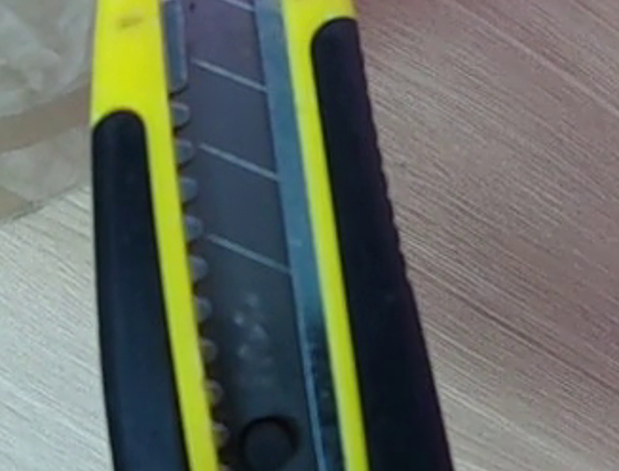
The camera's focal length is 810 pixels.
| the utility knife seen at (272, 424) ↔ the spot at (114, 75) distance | 4.0 cm |
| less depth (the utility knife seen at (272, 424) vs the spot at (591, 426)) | the utility knife seen at (272, 424) |
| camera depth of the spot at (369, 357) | 7.4 cm |
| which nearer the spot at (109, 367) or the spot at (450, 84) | the spot at (109, 367) |
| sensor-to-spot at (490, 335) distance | 26.7 cm |
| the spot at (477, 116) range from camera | 27.5 cm |
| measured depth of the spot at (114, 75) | 8.2 cm |
